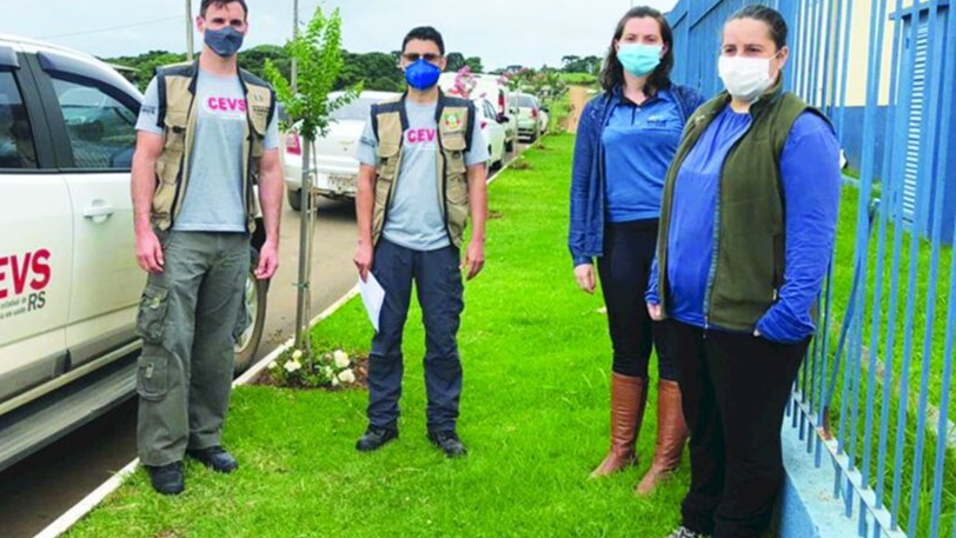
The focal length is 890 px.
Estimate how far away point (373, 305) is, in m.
4.148
